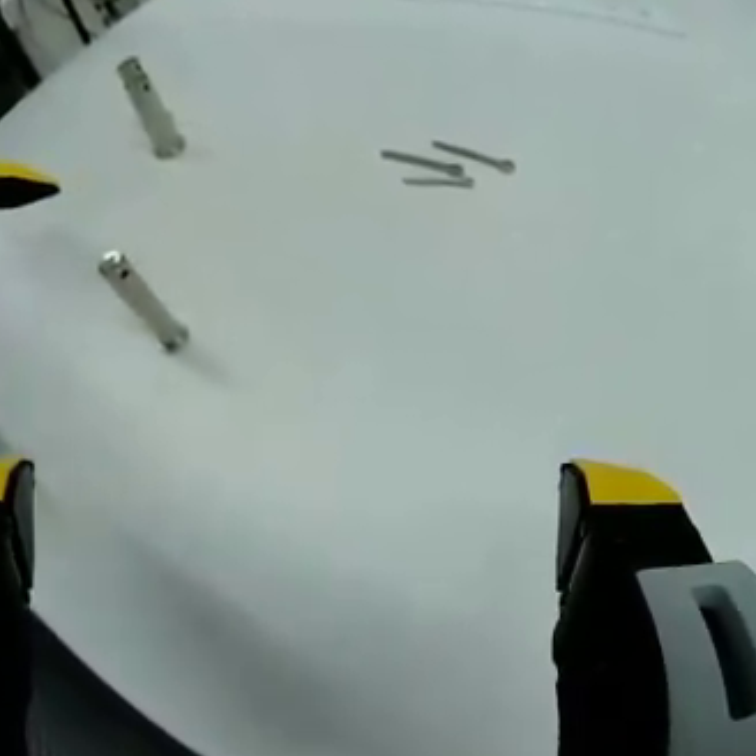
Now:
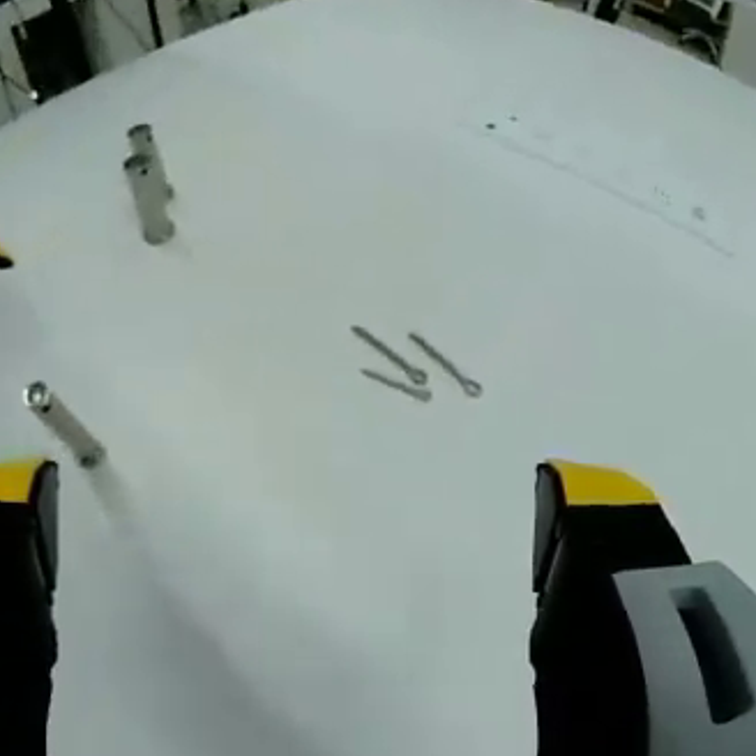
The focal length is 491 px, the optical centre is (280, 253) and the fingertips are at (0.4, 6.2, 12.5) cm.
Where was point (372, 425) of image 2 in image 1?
[429, 217]
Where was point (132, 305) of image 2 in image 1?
[168, 204]
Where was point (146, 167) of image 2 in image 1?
[146, 84]
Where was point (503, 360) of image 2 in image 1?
[522, 142]
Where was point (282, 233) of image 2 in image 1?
[285, 111]
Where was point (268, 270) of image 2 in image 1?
[284, 139]
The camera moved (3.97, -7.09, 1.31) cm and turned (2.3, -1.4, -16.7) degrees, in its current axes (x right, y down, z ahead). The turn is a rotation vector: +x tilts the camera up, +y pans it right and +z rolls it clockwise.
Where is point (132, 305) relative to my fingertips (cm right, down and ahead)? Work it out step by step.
In image 1: (168, 204)
Lens distortion: small
Corrected for the turn = (168, 204) rotated by (-2.3, 1.4, 16.7) degrees = (197, 196)
Disparity in y = 196 − 305 = -109 px
Pixels from centre = 196 − 253 = -57 px
Depth = (focal length × move down − pixels from centre × move ahead) ÷ disparity = (491 × (-7.09) − (-57) × 1.31) ÷ (-109) = (-3481.19 − (-74.67)) ÷ (-109) = -3406.52 ÷ (-109) = 31.3 cm
Right of the camera ≈ -9.8 cm
Down from the camera ≈ 3.4 cm
From the fingertips = (right, down, depth) − fingertips = (-9.8, 3.4, 31.3) − (0.4, 6.2, 12.5) = (-10.2, -2.8, 18.8) cm
Would closing now pinch that exact spot? no
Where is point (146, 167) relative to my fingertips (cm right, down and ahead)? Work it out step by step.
In image 1: (146, 84)
Lens distortion: too large to triangulate
Depth by eye ≈ 31.1 cm
Right of the camera ≈ -8.8 cm
Down from the camera ≈ -5.7 cm
From the fingertips = (right, down, depth) − fingertips = (-8.8, -5.7, 31.1) − (0.4, 6.2, 12.5) = (-9.2, -11.9, 18.6) cm
Would closing now pinch that exact spot? no
